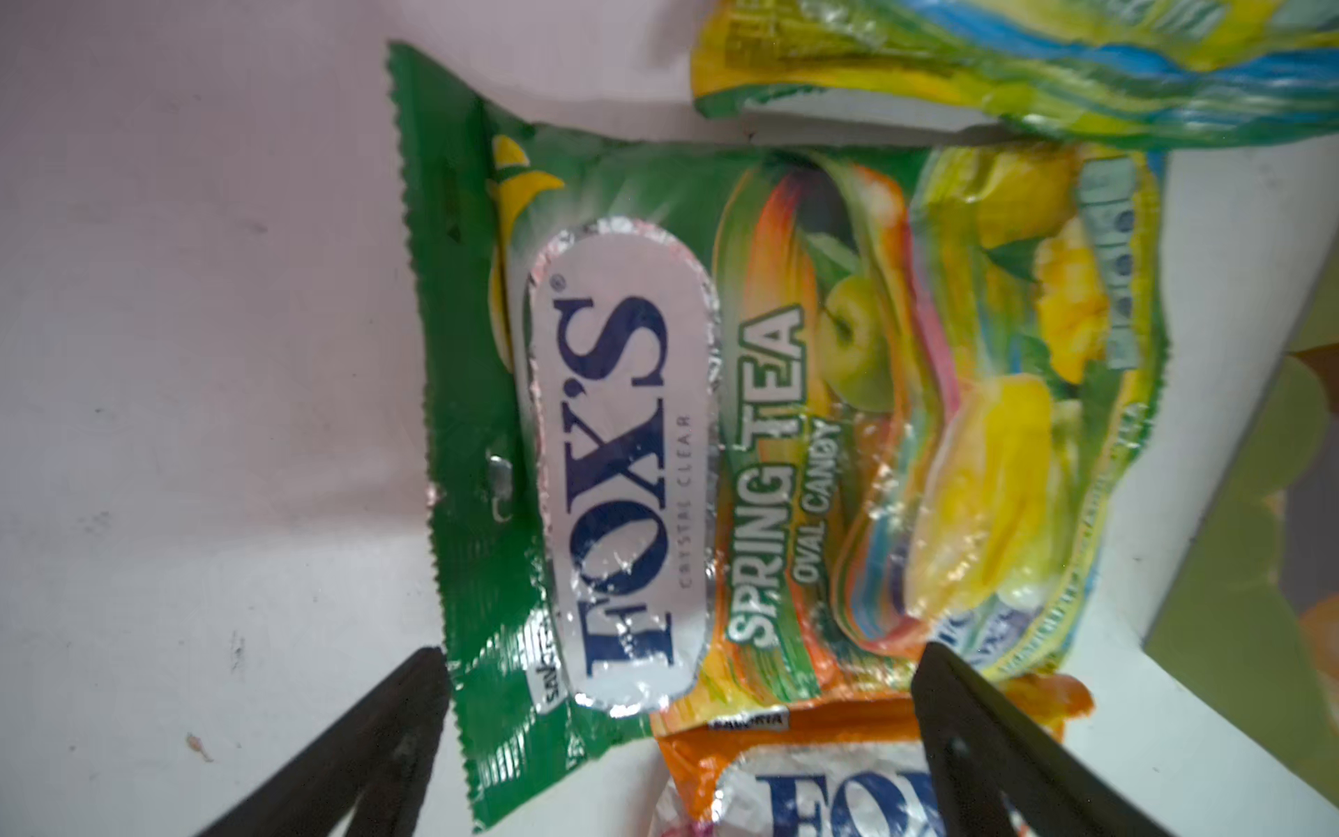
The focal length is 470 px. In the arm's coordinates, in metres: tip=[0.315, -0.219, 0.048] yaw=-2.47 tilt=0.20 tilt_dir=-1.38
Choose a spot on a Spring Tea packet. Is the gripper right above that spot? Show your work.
Spring Tea packet: pixel (724, 434)
Spot straight below the gripper: (667, 664)
Error right in the picture ≈ 0.010 m
Error up in the picture ≈ 0.048 m
Picture right, in the arm's axes = (cos(yaw), sin(yaw)) = (cos(-2.47), sin(-2.47)) = (-0.783, -0.622)
Picture up, in the arm's axes = (-sin(yaw), cos(yaw)) = (0.622, -0.783)
Move = error right × picture right + error up × picture up = 0.010 × (-0.783, -0.622) + 0.048 × (0.622, -0.783) = (0.022, -0.044) m
Goal = tip + move = (0.315, -0.219) + (0.022, -0.044) = (0.337, -0.263) m
Distance to move = √(0.022² + (-0.044)²) = 0.049 m
Lined up (within 0.02 m)? 0.049 ≥ 0.02, so no
